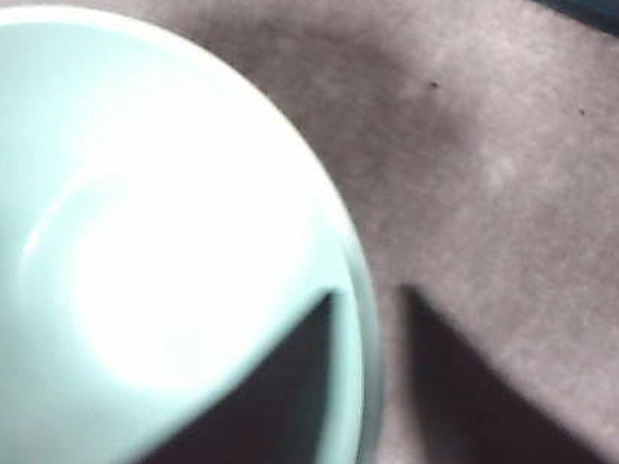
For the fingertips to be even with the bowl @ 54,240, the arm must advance 4 cm.
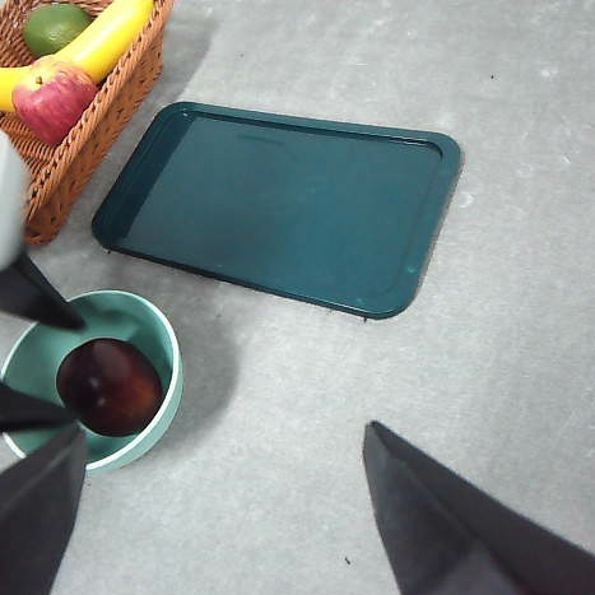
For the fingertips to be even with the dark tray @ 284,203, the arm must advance 34 cm.
